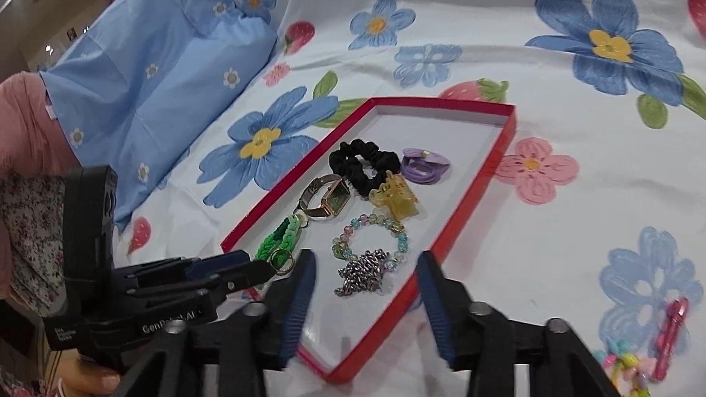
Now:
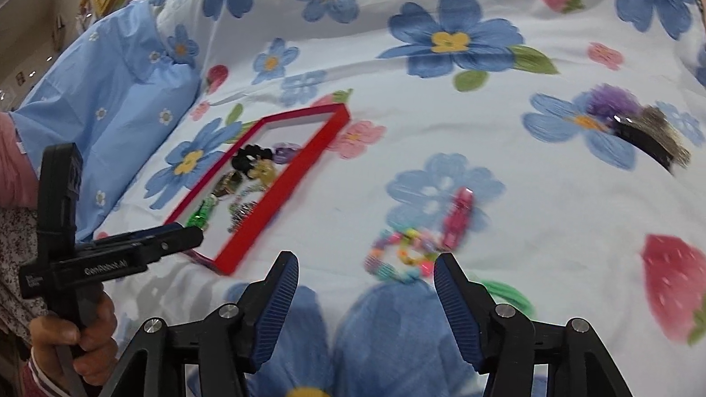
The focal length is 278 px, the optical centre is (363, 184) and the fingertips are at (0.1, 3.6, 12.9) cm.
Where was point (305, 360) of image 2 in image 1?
out of view
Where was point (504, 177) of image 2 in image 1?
[703, 281]
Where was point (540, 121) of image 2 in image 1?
out of view
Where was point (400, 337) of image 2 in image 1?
out of view
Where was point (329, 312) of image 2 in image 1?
out of view
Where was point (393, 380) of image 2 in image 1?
out of view
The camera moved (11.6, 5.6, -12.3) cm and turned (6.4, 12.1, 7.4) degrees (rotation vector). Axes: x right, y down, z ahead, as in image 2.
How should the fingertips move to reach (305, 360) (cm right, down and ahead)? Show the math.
Same point in image 1: out of view, so can't triangulate
Estimated depth ~ 16.4 cm
Right of the camera ~ -4.1 cm
Down from the camera ~ 12.4 cm
From the fingertips = (right, down, depth) - fingertips = (-4.1, 12.4, 16.4) - (0.1, 3.6, 12.9) = (-4.2, 8.8, 3.5) cm
Between the fingers? no
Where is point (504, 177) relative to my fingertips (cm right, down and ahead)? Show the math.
Same point in image 1: (703, 281)
Lens distortion: too large to triangulate
Estimated depth ~ 23.8 cm
Right of the camera ~ 13.3 cm
Down from the camera ~ -0.7 cm
From the fingertips = (right, down, depth) - fingertips = (13.3, -0.7, 23.8) - (0.1, 3.6, 12.9) = (13.2, -4.3, 10.9) cm
Between the fingers? no
